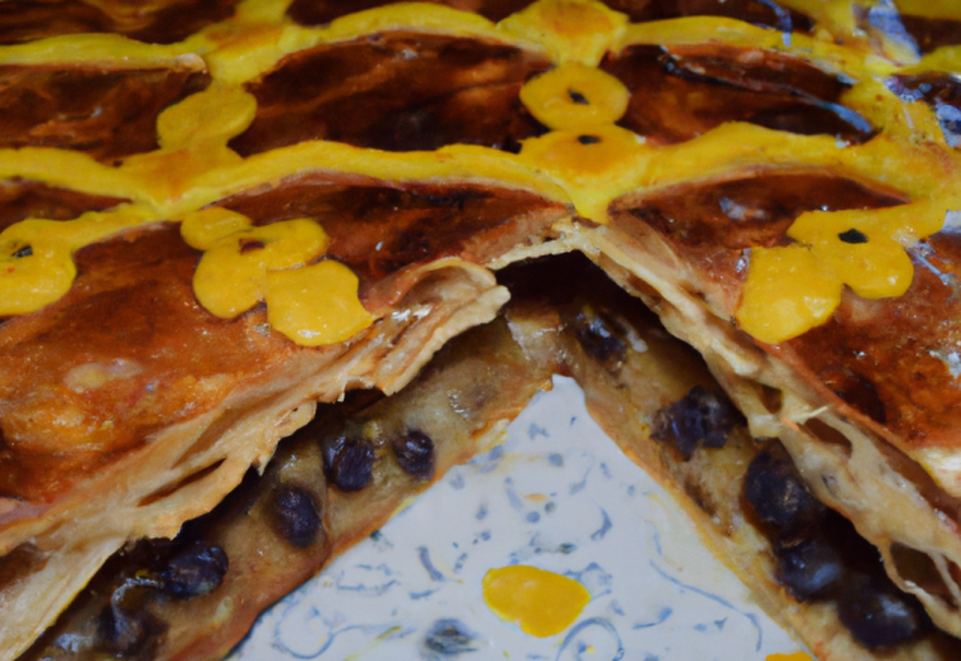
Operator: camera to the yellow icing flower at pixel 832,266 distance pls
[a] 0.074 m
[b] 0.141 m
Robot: b
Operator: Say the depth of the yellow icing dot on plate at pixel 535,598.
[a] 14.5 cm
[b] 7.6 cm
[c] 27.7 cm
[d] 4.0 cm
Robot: a
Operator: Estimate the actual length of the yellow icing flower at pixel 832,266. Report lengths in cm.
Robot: 2.5 cm
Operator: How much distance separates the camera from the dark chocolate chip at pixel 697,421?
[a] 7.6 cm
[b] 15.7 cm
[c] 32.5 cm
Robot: b
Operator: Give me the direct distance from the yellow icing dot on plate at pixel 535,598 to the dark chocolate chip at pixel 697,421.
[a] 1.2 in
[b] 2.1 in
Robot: a
